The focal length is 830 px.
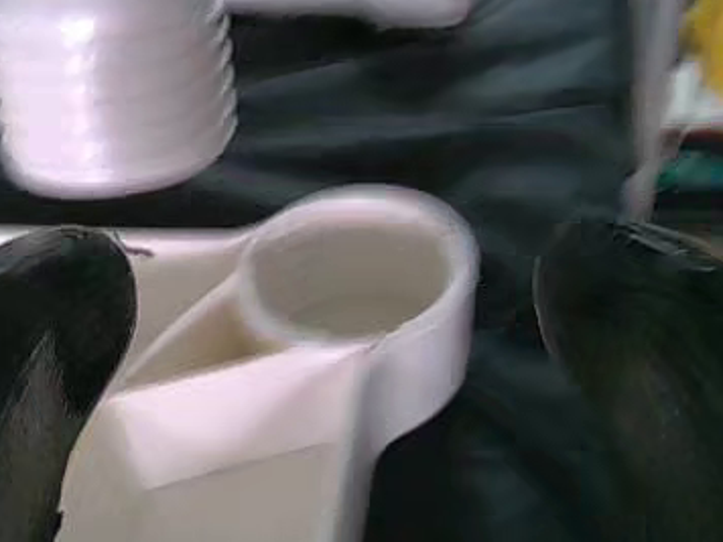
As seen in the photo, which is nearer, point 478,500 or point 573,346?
point 573,346

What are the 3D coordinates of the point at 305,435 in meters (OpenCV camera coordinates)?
(-0.013, 0.037, 0.191)

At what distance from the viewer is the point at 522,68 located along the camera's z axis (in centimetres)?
35.8

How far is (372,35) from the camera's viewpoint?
1.241 ft

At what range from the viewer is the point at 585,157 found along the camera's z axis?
0.989ft

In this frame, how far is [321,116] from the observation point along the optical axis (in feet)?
1.08

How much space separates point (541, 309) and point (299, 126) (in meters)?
0.23

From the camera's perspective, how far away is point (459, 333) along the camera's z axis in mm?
202

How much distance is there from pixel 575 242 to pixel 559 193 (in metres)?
0.20

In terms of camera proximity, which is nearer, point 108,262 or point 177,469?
point 108,262

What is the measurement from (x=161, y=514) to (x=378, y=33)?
0.26 m

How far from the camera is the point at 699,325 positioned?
7.5cm

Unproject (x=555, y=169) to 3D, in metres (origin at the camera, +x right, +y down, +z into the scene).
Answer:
(0.067, -0.036, 0.296)

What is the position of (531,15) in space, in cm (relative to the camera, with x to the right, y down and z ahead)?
(8.0, -12.2, 39.7)

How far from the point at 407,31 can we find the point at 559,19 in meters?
0.07

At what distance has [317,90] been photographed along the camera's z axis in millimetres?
346

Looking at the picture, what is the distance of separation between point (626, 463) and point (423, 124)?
0.822 feet

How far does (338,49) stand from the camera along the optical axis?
0.37 meters

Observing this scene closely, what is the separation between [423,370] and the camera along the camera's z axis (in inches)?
7.72

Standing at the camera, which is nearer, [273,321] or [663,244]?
[663,244]
